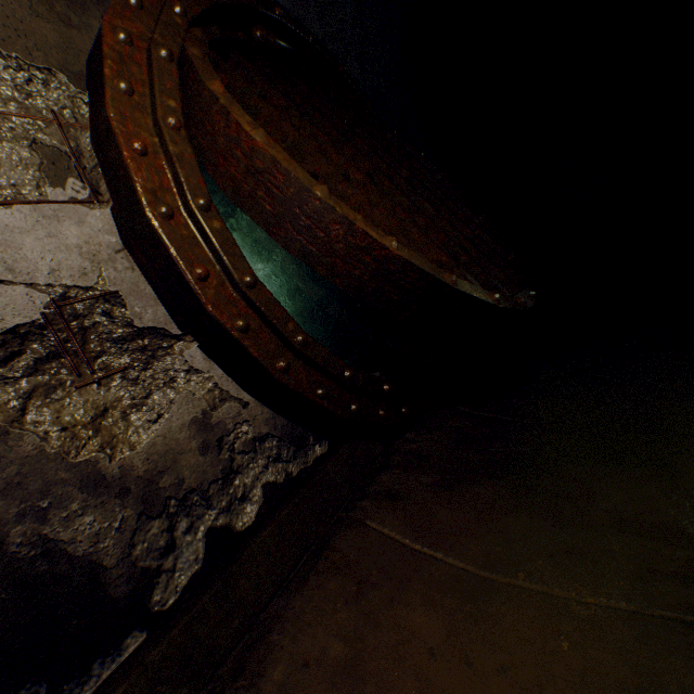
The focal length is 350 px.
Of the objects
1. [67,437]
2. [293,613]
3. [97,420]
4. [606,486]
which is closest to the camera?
[67,437]

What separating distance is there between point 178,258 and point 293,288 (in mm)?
3450

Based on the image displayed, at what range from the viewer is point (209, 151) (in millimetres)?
1423

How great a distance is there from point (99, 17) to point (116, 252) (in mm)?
1107

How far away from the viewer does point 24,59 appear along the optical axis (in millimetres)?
1297

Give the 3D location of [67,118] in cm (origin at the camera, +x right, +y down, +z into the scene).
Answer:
(-110, -90, 137)

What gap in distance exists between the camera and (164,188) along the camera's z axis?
4.45 feet

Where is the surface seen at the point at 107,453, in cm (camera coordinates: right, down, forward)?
(-83, 37, 120)

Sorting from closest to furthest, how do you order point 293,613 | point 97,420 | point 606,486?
1. point 97,420
2. point 293,613
3. point 606,486

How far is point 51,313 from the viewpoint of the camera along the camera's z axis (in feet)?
3.87

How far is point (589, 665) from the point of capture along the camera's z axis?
1.04 m

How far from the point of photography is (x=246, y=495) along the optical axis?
5.08ft

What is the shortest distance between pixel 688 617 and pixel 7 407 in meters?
2.16

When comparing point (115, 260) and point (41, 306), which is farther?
point (115, 260)

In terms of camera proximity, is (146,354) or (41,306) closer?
(41,306)

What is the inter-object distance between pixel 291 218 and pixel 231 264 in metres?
0.32

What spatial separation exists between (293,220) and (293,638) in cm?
153

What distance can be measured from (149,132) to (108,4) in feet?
2.61

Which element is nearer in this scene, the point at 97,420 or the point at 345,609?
the point at 97,420

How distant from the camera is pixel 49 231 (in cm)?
124

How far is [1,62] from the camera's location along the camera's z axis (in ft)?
4.07

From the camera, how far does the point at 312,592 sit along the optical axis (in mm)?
1378

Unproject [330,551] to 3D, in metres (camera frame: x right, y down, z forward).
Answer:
(-0.07, 0.91, 1.54)
